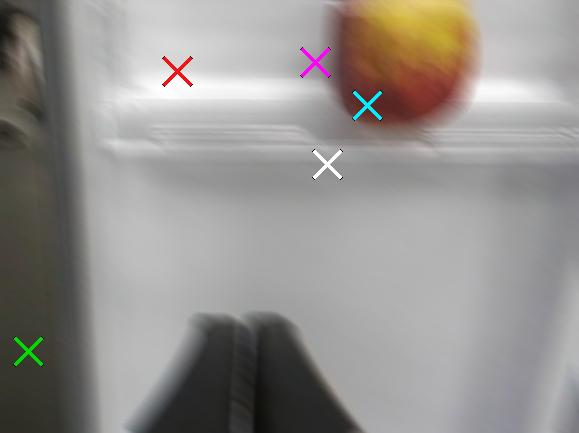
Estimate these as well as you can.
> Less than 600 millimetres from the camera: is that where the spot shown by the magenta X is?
Yes
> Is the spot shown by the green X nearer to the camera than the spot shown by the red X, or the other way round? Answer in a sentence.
Looking at the spot shown by the red X and the spot shown by the green X, the camera sits closer to the spot shown by the red X.
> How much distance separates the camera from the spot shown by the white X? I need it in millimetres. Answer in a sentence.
In camera coordinates, the spot shown by the white X has a depth of 446 millimetres.
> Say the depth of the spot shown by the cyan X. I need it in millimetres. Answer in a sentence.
The range from the camera to the spot shown by the cyan X is 360 millimetres.
